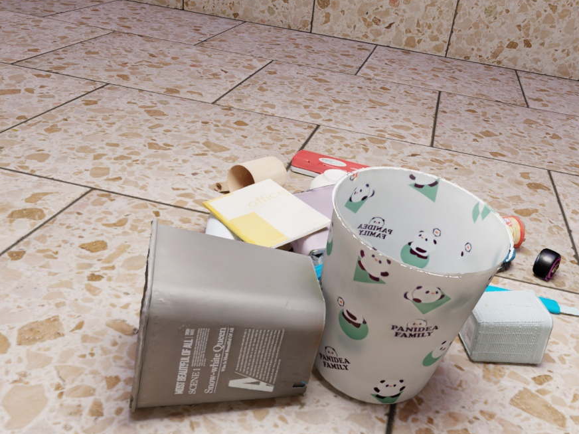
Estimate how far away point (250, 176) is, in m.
1.27
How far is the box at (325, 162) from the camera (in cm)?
146.3
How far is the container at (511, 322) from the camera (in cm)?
93.7
